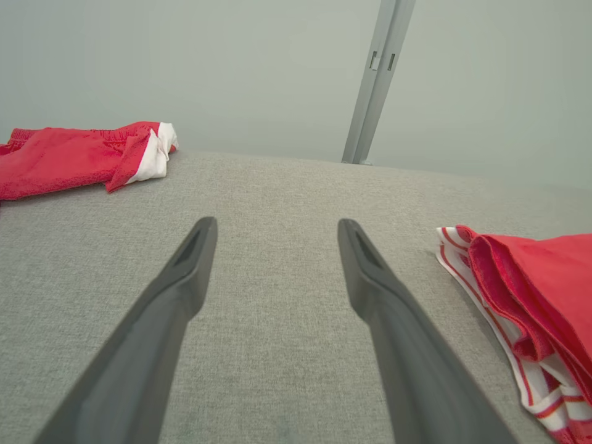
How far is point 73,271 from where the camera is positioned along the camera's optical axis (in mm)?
209

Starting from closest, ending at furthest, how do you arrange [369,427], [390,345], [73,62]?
[390,345] → [369,427] → [73,62]

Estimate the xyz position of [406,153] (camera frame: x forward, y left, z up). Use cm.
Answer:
(81.5, -28.8, 18.1)

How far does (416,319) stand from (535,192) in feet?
1.768

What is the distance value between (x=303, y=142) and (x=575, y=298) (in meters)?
0.621

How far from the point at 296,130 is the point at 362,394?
2.095 ft

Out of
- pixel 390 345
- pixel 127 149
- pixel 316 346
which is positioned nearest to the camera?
pixel 390 345

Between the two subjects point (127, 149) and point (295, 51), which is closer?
point (127, 149)

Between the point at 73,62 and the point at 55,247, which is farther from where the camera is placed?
the point at 73,62

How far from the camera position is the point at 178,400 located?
161 millimetres

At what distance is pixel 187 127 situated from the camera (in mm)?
688

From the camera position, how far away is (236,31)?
0.593 m

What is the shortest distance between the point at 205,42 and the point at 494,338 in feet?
2.214

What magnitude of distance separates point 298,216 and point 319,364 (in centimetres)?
15.1

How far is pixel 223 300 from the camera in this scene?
0.213 m

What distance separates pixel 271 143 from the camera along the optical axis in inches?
29.16

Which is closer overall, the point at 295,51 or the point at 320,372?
the point at 320,372

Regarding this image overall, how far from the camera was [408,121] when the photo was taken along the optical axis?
0.763 meters

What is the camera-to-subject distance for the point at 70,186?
274mm

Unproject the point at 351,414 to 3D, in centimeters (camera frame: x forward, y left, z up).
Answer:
(17.5, -3.1, -10.9)

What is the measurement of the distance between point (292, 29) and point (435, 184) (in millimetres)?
433

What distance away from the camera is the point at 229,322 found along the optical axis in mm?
201

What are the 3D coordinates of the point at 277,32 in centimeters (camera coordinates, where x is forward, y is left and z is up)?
(60.6, 3.9, 39.3)
